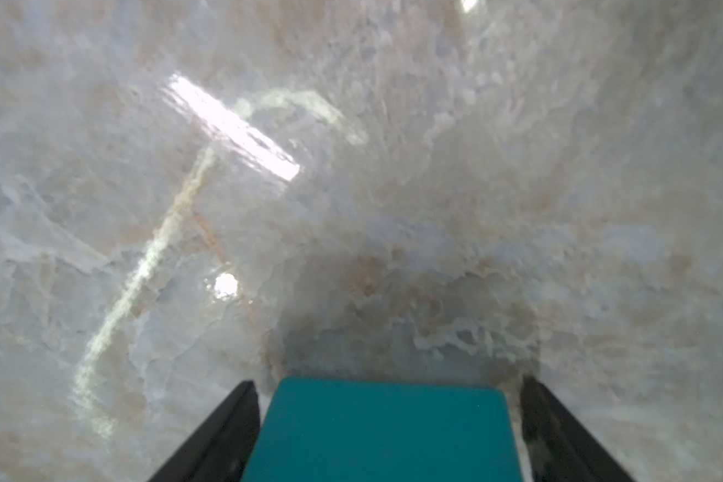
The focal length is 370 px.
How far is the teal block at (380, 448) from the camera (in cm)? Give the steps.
Real size ~ 5.7 cm
Edges: (254, 448), (515, 448)
Apparent size = 515 - 254 = 261 px
Distance from the camera = focal length * real size / apparent size = 370 * 5.7 / 261 = 8.1 cm
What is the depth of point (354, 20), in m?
0.070
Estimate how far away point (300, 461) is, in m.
0.077
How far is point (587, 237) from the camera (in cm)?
8.2
